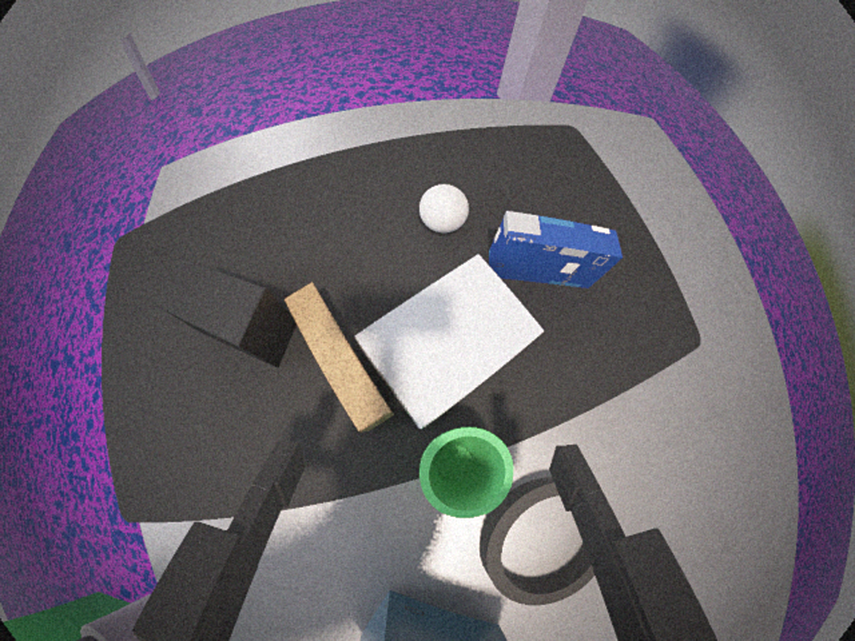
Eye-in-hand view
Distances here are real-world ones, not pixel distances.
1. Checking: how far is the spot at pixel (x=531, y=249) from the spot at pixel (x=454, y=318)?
7.1 cm
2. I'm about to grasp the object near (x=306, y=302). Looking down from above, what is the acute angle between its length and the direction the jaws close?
55 deg
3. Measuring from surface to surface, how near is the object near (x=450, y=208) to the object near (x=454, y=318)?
3.4 cm
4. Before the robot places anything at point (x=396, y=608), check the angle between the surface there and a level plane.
90 deg
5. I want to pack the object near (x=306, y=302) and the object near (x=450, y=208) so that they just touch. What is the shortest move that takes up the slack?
9.9 cm
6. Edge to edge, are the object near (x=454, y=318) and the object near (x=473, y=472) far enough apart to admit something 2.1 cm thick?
No
